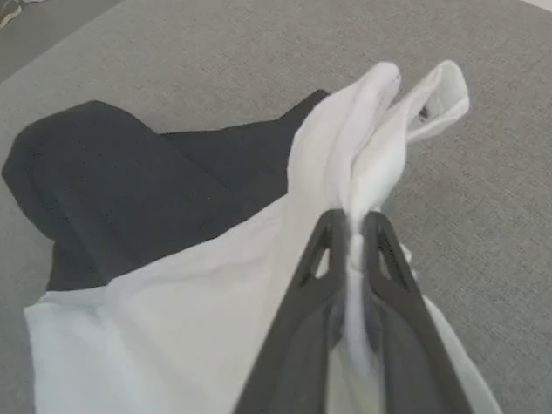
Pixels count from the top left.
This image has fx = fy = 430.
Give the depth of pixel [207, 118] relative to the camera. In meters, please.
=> approximately 0.312 meters
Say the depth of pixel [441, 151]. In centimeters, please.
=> approximately 24.2 centimeters
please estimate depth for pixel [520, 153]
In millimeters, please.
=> approximately 228 millimeters
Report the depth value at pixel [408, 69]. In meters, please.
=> approximately 0.283 meters
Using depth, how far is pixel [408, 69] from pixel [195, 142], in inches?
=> approximately 6.0 inches
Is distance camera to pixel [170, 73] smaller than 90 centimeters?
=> yep
